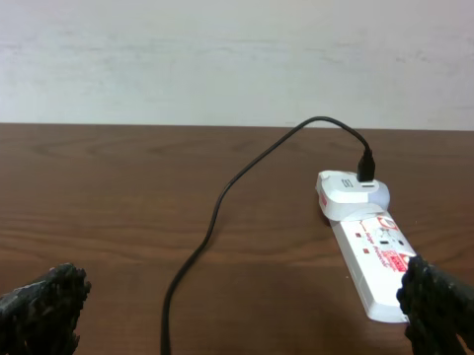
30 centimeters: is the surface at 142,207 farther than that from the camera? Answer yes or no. yes
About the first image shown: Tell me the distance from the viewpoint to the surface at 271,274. 30.6 centimeters
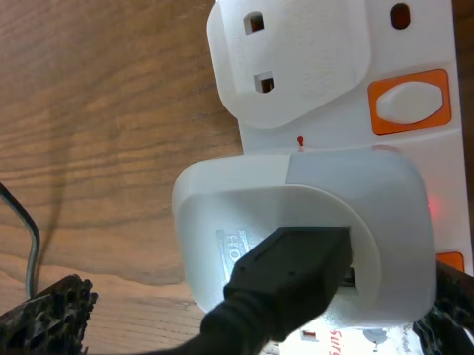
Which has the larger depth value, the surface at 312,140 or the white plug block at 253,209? the surface at 312,140
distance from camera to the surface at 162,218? 16.8 centimeters
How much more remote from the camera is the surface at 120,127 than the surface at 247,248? 8.5 centimeters
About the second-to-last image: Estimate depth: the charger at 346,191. 33.1 centimeters
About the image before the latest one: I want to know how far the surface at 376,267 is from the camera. 27.6 centimeters
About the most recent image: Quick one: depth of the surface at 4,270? 24.7 centimeters
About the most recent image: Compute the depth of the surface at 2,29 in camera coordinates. 18.8 centimeters
